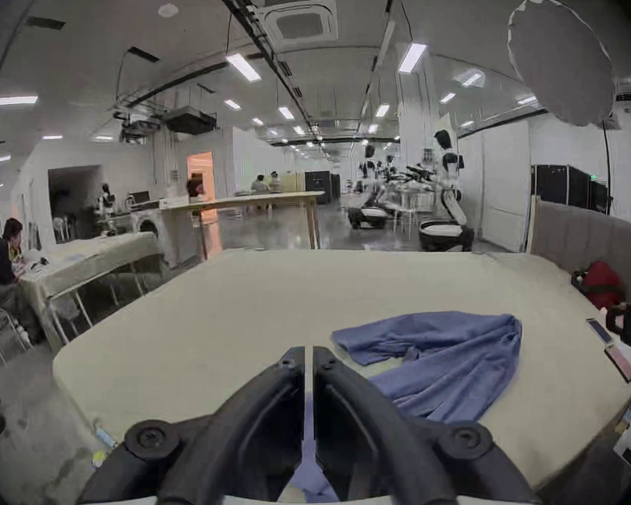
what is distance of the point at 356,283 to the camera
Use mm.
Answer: The estimated depth of the point at 356,283 from the camera is 780 mm.
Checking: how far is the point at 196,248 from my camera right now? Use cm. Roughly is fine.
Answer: The camera sees the point at 196,248 at a depth of 271 cm.
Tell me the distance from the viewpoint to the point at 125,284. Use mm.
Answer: The point at 125,284 appears at a camera distance of 1601 mm.
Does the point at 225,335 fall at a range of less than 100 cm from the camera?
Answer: yes
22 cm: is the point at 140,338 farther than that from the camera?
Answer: yes
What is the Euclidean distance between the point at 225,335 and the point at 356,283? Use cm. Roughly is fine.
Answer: The real-world distance between the point at 225,335 and the point at 356,283 is approximately 48 cm.
